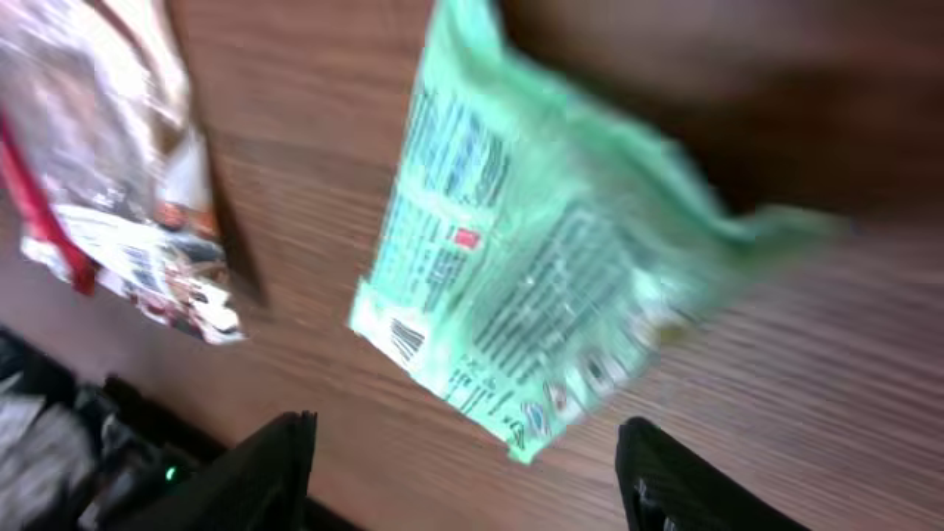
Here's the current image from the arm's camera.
**Question:** Which way should I push the pale green plastic wipes packet seen at column 565, row 251 to get it closer to the small barcode seen at column 407, row 339: left or right, from the camera's view?
**Answer:** Left.

**Question:** To close the gap between the pale green plastic wipes packet seen at column 565, row 251 and the small barcode seen at column 407, row 339 by moving only the small barcode seen at column 407, row 339, which way should the arm slide it in the image, right or left?
**Answer:** Right.

**Question:** Would the small barcode seen at column 407, row 339 need a longer hook than the pale green plastic wipes packet seen at column 565, row 251 to pull it in to the camera?
**Answer:** Yes.

**Question:** Would the pale green plastic wipes packet seen at column 565, row 251 lead if the pale green plastic wipes packet seen at column 565, row 251 and the small barcode seen at column 407, row 339 got reeled in toward the camera together?
**Answer:** Yes.

